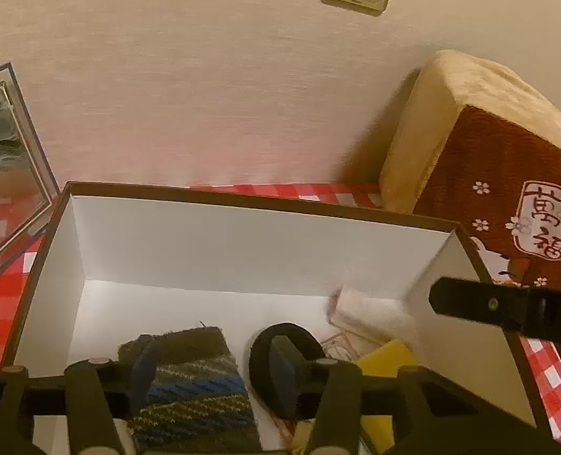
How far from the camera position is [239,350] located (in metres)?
0.332

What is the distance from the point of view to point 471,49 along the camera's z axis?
0.483 m

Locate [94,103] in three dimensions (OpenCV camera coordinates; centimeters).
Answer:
(-19.5, -13.7, 37.8)

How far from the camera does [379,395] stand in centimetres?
9.1

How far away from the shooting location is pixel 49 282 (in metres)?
0.232

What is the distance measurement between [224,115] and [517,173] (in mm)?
321

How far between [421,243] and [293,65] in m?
0.240

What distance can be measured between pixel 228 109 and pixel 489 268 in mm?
339

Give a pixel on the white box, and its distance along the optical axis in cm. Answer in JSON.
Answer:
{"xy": [142, 249], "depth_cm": 32.1}

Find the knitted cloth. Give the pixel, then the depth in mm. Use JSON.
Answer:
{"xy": [195, 388], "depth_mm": 273}

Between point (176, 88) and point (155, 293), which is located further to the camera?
point (176, 88)

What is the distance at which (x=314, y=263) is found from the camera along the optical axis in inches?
14.23

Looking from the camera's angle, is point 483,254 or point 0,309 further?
point 483,254

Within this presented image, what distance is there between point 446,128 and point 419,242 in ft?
0.352

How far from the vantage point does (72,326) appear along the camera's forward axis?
29.5 cm

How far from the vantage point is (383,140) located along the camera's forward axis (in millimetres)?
550

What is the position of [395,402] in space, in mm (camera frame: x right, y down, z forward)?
(29, 42, 87)

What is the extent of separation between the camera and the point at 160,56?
371 mm

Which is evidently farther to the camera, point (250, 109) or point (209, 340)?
point (250, 109)
